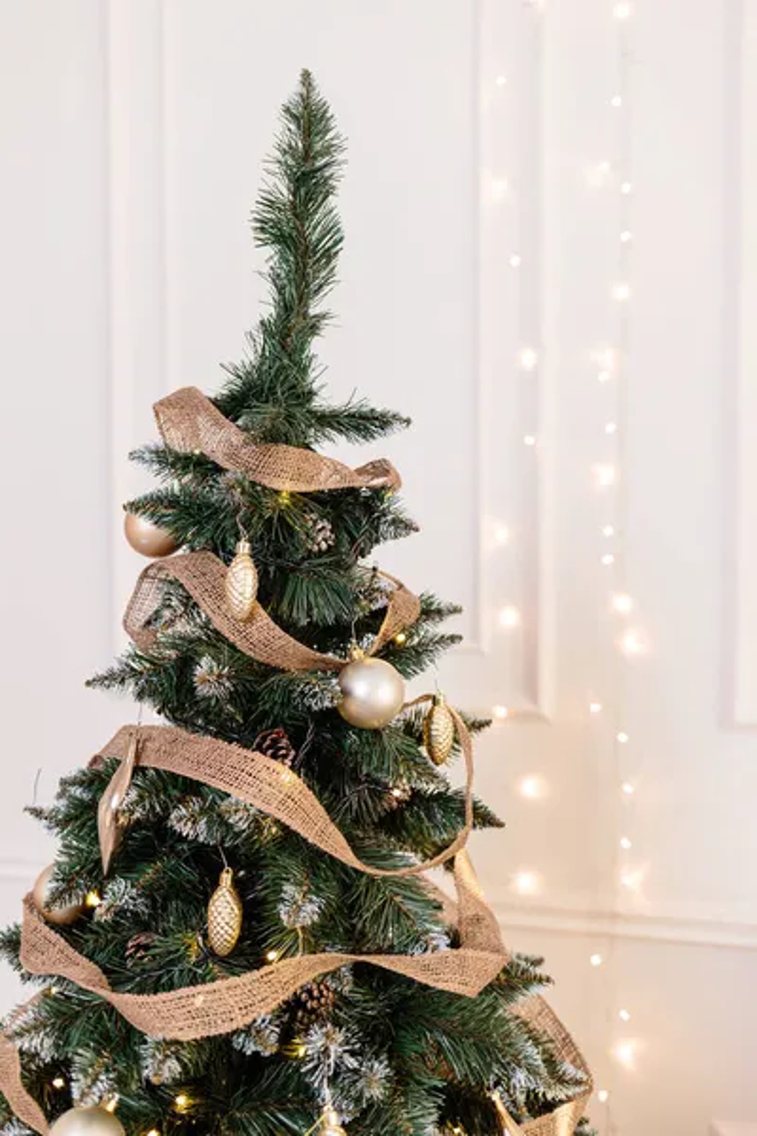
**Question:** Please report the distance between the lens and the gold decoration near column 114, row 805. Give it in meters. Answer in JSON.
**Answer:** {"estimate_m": 1.43}

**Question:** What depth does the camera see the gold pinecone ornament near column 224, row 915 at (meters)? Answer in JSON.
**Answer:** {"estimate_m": 1.39}

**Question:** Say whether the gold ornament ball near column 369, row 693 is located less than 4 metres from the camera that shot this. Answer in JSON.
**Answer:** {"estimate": true}

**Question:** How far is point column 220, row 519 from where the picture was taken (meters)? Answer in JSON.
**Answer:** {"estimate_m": 1.55}

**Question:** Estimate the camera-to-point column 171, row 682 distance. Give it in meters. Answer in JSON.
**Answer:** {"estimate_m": 1.52}

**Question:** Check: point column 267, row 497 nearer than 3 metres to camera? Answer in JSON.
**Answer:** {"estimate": true}

